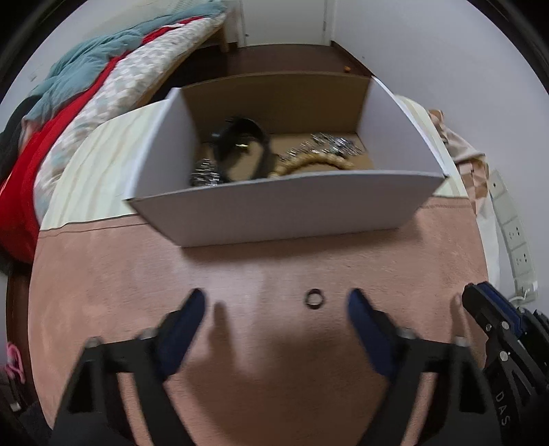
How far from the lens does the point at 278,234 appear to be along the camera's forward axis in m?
0.14

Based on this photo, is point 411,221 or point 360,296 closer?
point 360,296

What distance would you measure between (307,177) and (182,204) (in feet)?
0.20

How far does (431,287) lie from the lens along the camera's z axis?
130 mm

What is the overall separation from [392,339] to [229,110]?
199 millimetres

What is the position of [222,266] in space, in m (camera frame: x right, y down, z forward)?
(-0.038, 0.024, 0.143)

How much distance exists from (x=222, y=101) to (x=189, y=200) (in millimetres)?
116

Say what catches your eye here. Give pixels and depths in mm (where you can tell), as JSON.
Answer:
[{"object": "white cardboard box", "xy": [285, 209], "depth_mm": 109}, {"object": "beaded bracelet", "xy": [315, 159]}, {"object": "small dark ring", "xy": [314, 298]}]

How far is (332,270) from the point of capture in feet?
0.46

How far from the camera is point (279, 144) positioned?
0.19m

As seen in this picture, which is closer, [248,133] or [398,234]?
[398,234]

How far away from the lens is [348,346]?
11.8 centimetres

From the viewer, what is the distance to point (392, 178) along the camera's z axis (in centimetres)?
8.9

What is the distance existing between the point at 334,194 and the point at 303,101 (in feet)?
0.38

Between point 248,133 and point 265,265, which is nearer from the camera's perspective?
point 265,265

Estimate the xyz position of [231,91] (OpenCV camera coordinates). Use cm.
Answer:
(-3.8, -11.8, 14.5)

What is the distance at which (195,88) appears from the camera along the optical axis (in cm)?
13.6

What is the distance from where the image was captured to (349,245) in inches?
5.78
